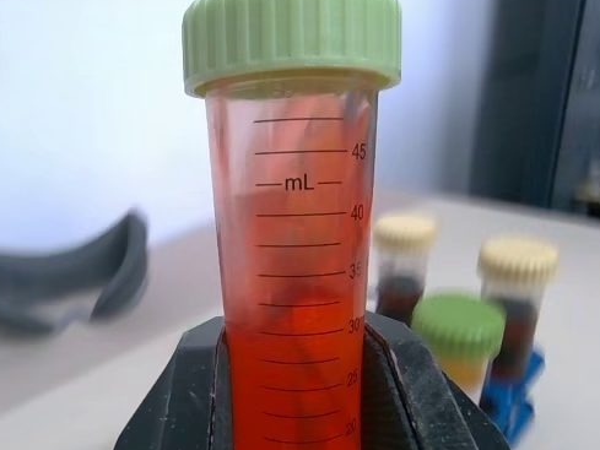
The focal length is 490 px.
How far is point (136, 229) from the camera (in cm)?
46.8
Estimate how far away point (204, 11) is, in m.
0.066
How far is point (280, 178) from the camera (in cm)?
7.1
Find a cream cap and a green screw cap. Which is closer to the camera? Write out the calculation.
Cream cap: pixel (519, 260), depth ≈ 23.3 cm
Green screw cap: pixel (459, 325), depth ≈ 19.2 cm
Depths: 19.2 < 23.3
Closer: green screw cap
